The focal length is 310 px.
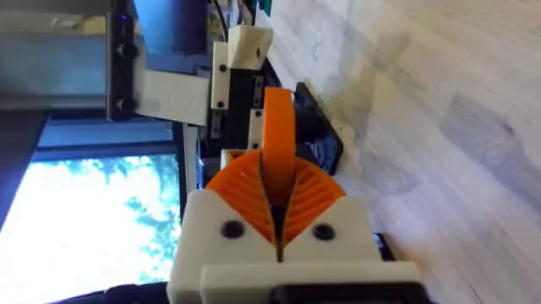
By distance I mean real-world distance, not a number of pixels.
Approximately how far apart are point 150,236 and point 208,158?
8.400 ft

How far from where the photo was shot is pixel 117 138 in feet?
10.394

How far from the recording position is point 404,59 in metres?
0.326

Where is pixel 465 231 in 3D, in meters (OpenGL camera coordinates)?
(0.164, -0.072, -0.265)

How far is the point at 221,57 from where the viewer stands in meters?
0.332

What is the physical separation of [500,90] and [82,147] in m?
3.483

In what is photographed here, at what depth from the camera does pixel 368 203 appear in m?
0.406

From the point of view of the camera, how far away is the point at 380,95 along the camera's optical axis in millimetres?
370

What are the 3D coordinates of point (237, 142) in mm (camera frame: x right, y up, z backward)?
(-43, 6, -371)

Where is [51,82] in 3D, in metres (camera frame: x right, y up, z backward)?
(-2.157, 0.634, -2.990)

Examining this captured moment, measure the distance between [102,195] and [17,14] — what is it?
6.229 feet

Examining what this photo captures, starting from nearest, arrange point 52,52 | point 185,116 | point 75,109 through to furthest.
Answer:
point 185,116
point 52,52
point 75,109

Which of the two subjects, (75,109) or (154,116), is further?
(75,109)

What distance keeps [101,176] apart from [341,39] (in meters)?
3.012

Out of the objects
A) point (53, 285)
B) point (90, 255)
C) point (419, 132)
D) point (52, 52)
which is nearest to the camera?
point (419, 132)

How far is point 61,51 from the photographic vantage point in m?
2.832

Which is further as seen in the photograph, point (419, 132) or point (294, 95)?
point (294, 95)

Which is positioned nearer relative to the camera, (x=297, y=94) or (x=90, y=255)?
(x=297, y=94)

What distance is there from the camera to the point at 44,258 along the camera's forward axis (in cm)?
232.3

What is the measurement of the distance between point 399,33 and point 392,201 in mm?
188

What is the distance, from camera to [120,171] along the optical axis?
2970 millimetres

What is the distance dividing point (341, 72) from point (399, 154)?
16.7 cm

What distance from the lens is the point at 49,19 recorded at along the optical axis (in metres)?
2.978
